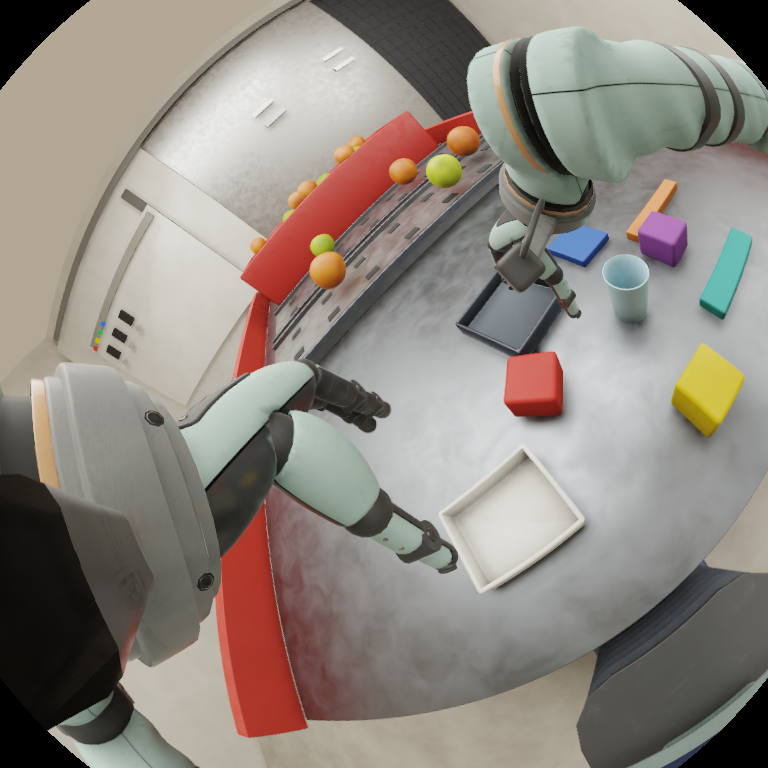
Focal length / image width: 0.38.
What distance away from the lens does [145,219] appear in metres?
1.788

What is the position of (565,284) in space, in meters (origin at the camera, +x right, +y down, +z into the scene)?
(0.152, -0.083, 0.202)

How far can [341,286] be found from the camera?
3.161 feet

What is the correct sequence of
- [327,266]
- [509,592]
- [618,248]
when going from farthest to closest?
[327,266] → [618,248] → [509,592]

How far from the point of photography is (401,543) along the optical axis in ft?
0.302

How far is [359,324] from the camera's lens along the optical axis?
2.640 ft

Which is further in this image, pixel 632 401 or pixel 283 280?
pixel 283 280

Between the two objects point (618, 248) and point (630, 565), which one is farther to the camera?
point (618, 248)

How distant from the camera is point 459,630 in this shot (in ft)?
0.858

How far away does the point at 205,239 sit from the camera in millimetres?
2220

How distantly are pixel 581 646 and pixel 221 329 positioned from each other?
3345mm

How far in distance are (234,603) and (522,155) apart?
2.389 feet

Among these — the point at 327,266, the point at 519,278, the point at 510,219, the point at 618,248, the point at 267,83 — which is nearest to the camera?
the point at 519,278

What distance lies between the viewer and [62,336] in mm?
1937

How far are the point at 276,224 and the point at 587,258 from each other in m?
2.832

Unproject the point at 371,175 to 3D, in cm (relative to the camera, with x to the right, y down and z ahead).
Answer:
(-6.1, -101.7, 116.9)

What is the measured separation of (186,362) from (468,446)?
3378 mm

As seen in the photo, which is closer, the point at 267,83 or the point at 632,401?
the point at 632,401

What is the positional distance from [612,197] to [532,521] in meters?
0.630

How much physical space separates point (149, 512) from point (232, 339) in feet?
10.990

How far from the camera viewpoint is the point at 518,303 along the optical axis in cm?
44.7

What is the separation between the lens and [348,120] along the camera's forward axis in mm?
1998

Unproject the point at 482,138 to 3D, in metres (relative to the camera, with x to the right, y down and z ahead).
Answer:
(0.402, -1.003, 0.844)
